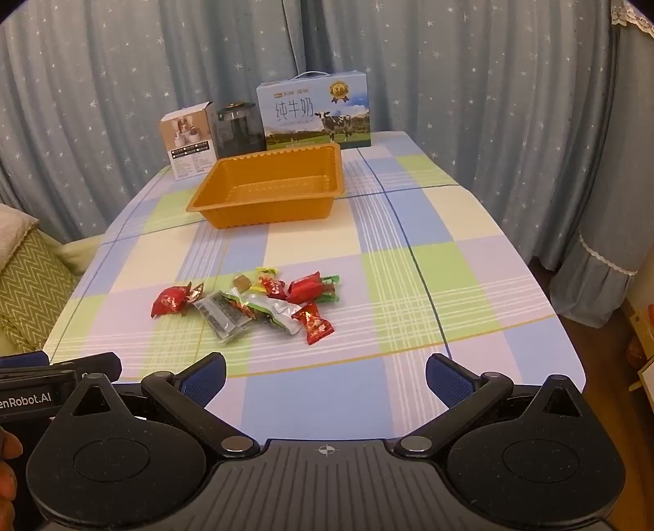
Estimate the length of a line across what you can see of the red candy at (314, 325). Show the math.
True span ~ 4.2 cm
Edges: (303, 307), (322, 338)
Span in pixels = sqrt((322 - 303)**2 + (338 - 307)**2) = 36 px
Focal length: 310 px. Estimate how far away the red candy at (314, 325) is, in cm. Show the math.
Depth = focal length * true span / span in pixels = 310 * 4.2 / 36 = 36.2 cm
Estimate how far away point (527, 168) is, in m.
0.992
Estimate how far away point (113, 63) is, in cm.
62.7
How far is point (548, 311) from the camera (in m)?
0.324
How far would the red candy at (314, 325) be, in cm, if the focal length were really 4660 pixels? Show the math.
Depth = focal length * true span / span in pixels = 4660 * 4.2 / 36 = 543.7 cm
